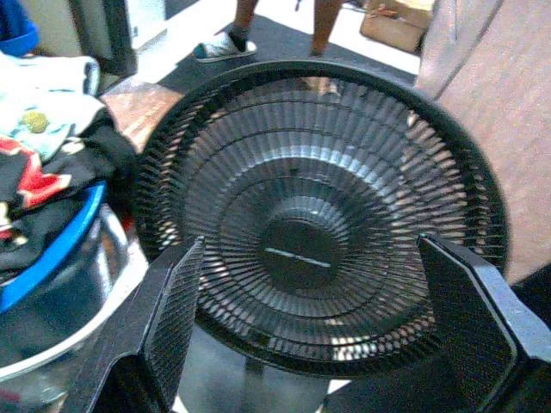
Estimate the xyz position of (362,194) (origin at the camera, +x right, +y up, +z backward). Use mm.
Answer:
(71, 6, -284)

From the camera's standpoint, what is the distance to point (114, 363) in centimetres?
6.5

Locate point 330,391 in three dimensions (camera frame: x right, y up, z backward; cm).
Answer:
(10.6, -36.2, -66.0)

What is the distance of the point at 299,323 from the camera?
353mm

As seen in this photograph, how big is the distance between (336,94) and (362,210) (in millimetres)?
97

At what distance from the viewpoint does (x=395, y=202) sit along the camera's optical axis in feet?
0.93

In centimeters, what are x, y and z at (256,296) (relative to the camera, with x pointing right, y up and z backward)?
(-1.9, -9.6, -35.2)

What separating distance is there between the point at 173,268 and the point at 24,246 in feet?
0.66

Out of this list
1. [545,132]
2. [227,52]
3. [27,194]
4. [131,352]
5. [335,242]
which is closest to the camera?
[131,352]

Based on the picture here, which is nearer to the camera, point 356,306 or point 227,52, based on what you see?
point 356,306

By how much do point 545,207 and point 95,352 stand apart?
418 mm

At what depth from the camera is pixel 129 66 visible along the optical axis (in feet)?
3.41

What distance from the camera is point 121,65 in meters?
1.03

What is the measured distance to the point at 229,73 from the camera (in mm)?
269

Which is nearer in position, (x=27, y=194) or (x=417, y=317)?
(x=27, y=194)

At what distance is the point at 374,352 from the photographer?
13.16 inches

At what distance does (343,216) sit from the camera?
0.970 ft

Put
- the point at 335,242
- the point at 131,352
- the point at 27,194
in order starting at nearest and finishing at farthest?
1. the point at 131,352
2. the point at 27,194
3. the point at 335,242

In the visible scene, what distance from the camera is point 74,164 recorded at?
10.12 inches

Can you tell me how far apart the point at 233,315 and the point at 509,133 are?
0.46 meters

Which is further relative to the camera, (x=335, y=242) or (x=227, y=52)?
(x=227, y=52)

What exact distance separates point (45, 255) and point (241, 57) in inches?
45.71

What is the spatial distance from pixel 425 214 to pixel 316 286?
121 mm
